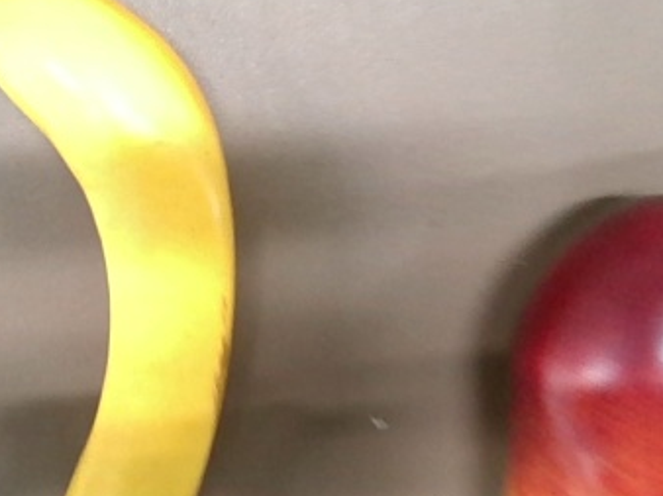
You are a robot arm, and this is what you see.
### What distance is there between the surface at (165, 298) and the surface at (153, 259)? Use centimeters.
They're about 1.0 centimeters apart.

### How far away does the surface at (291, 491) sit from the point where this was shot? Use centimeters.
Estimated at 23.6 centimeters.

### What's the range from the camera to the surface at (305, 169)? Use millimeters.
The depth is 213 millimeters.

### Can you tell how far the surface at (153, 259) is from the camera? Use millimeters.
Depth: 177 millimeters.

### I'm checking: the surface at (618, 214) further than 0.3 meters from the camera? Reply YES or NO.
NO

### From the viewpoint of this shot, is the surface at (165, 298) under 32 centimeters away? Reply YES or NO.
YES

